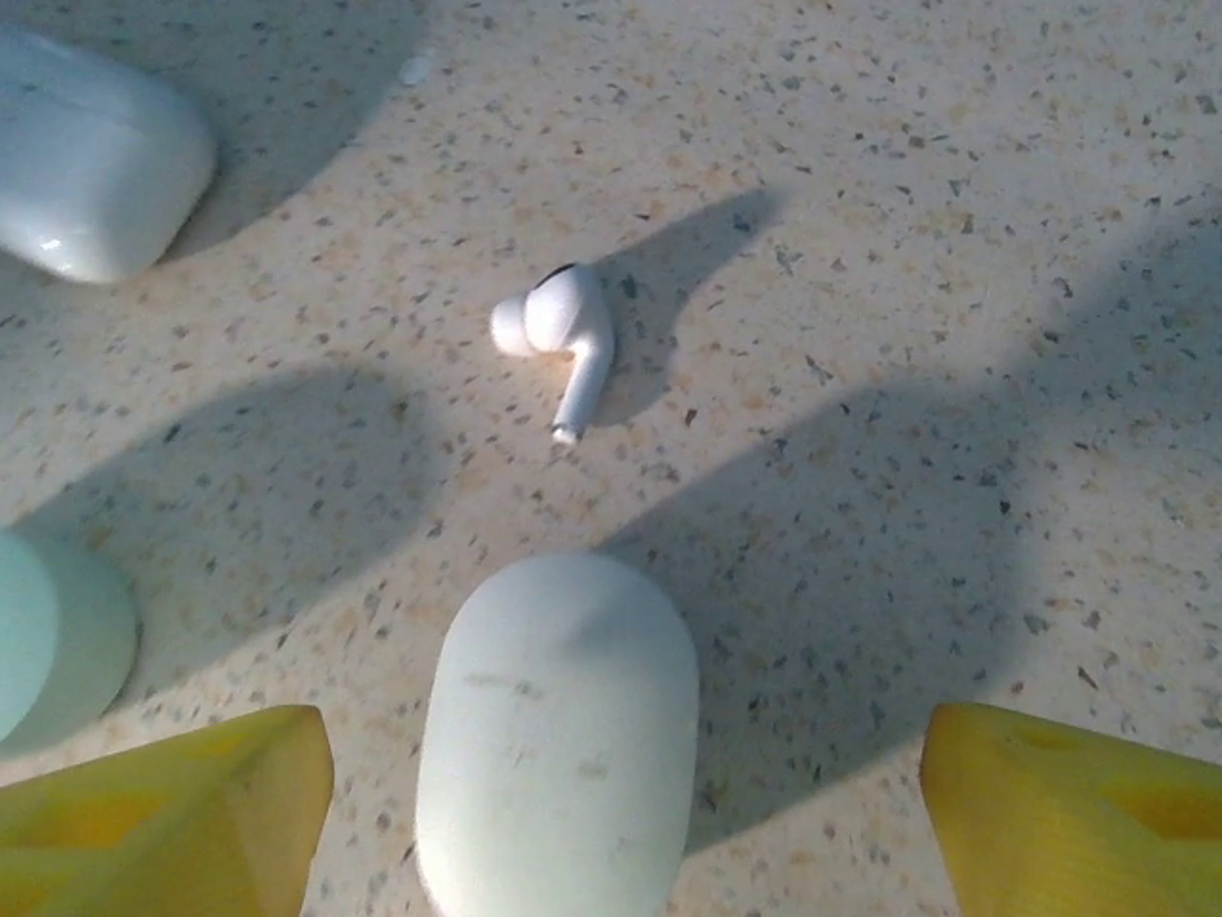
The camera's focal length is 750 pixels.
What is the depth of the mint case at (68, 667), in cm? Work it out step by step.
Physical span ≈ 3.3 cm
Endpoints: (68, 545), (68, 736)
Apparent span = 736 − 545 = 191 px
Depth = focal length × physical span ÷ apparent span = 750 × 3.3 ÷ 191 = 13.0 cm
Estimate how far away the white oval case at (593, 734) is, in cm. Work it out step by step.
Physical span ≈ 4.1 cm
Endpoints: (424, 734), (697, 734)
Apparent span = 697 − 424 = 273 px
Depth = focal length × physical span ÷ apparent span = 750 × 4.1 ÷ 273 = 11.3 cm
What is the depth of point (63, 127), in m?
0.143
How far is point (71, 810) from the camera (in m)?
0.070
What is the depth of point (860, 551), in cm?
13.6
